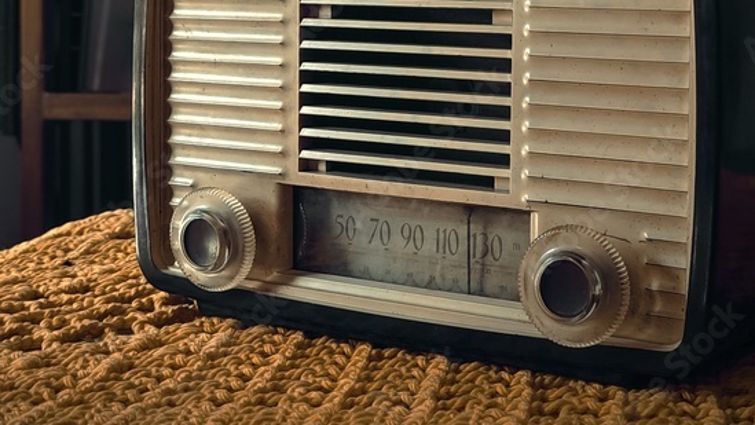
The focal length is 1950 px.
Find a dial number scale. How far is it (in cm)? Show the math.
Pixel: (413, 241)
Opposite edges: (297, 227), (523, 255)
Size in pixels = √((523 − 297)² + (255 − 227)²) = 228 px
True size ≈ 11.1 cm
Distance = focal length × true size / size in pixels = 1950 × 11.1 / 228 = 94.9 cm
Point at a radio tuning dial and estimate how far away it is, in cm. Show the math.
Pixel: (575, 285)
Opposite edges: (559, 227), (592, 344)
Size in pixels = √((592 − 559)² + (344 − 227)²) = 122 px
True size ≈ 5.5 cm
Distance = focal length × true size / size in pixels = 1950 × 5.5 / 122 = 87.9 cm
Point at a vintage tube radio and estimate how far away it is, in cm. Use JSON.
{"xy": [497, 123], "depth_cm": 91.2}
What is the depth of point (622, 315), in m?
0.875
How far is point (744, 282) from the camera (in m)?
0.891
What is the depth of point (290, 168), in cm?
97.9
